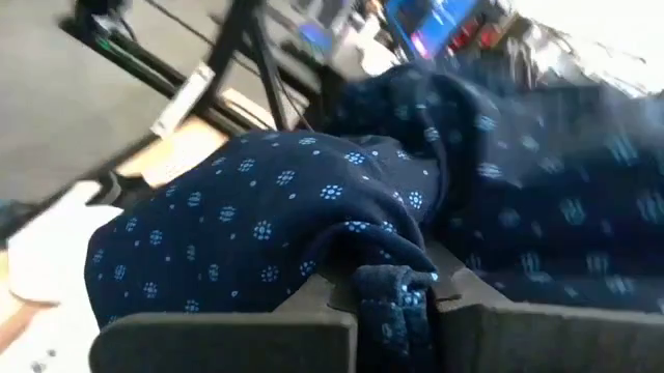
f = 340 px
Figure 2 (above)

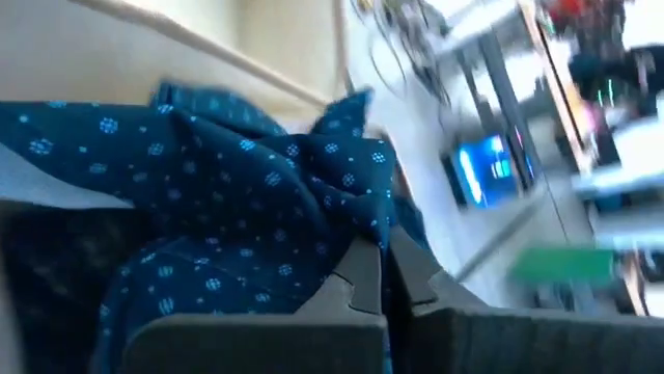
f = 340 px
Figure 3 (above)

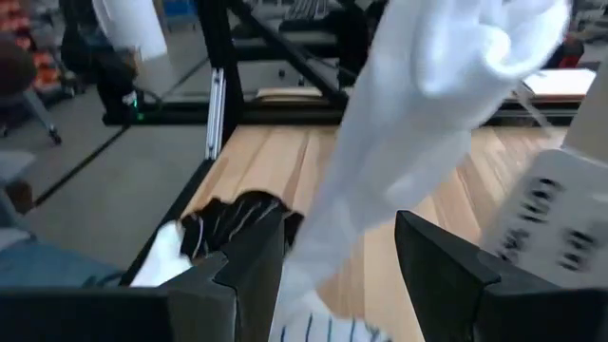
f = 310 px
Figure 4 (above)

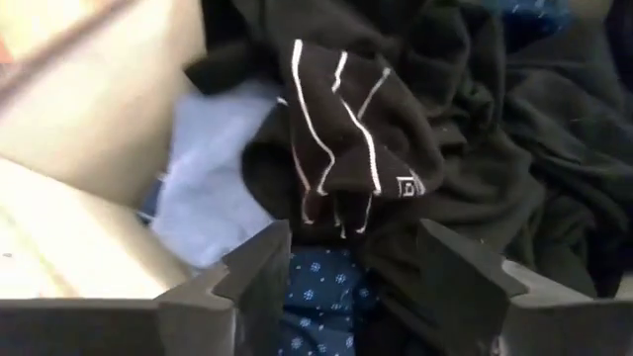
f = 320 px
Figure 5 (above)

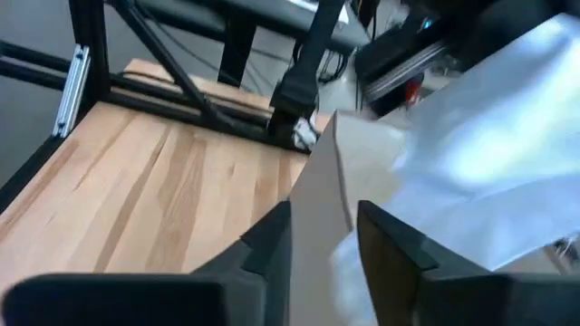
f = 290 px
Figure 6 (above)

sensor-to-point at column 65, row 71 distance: 21.7 inches.
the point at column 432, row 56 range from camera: 6.1 inches.
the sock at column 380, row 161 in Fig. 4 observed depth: 4.9 inches.
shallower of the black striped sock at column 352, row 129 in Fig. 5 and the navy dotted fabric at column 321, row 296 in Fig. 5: The black striped sock.
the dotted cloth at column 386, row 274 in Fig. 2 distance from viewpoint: 2.7 inches.
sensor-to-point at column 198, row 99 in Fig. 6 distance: 21.7 inches.
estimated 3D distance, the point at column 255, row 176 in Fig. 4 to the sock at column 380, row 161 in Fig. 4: 13.5 inches.
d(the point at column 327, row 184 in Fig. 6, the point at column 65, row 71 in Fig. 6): 21.4 inches.
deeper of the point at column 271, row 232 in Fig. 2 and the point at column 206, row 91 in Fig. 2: The point at column 206, row 91 in Fig. 2.
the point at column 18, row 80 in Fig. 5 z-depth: 4.8 inches.
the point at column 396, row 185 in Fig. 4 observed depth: 5.2 inches.
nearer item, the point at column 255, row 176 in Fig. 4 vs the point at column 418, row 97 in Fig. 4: The point at column 418, row 97 in Fig. 4.
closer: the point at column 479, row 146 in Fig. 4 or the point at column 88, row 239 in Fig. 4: The point at column 479, row 146 in Fig. 4.
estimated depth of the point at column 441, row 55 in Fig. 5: 6.5 inches.
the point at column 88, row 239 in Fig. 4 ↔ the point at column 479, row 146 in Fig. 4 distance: 67.0 inches.
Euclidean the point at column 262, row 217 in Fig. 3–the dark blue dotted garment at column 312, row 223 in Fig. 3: 0.9 inches.
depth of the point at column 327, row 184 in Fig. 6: 14.9 inches.
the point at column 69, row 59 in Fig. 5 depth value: 5.2 inches.
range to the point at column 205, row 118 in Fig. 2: 26.1 inches.
